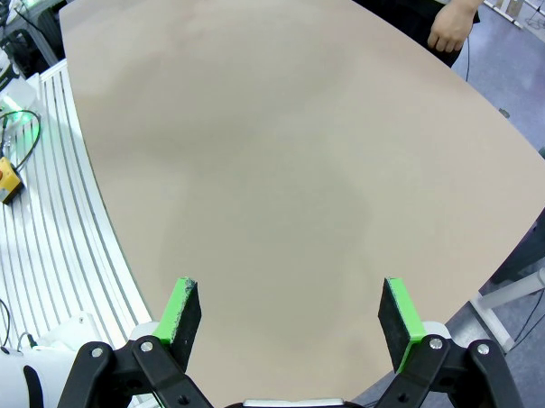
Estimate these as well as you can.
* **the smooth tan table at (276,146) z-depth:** 42.7 centimeters
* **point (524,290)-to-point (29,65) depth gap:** 99.8 centimeters
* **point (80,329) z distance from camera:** 45.4 centimeters
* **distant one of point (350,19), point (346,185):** Point (350,19)
